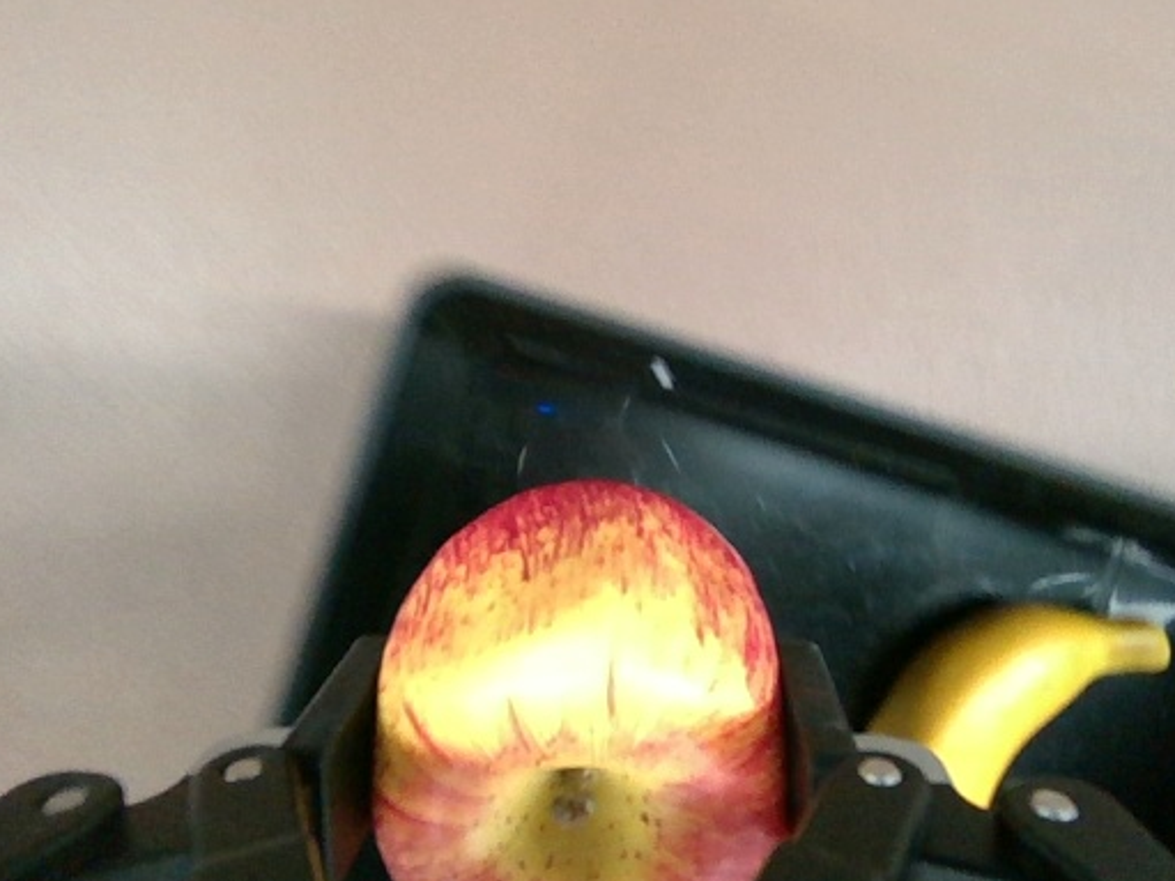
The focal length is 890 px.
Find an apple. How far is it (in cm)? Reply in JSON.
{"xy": [580, 741], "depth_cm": 12.7}
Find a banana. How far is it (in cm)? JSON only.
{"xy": [1010, 668], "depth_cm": 28.7}
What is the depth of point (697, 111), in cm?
31.5
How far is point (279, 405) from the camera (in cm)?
30.2
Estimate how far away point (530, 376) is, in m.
0.306
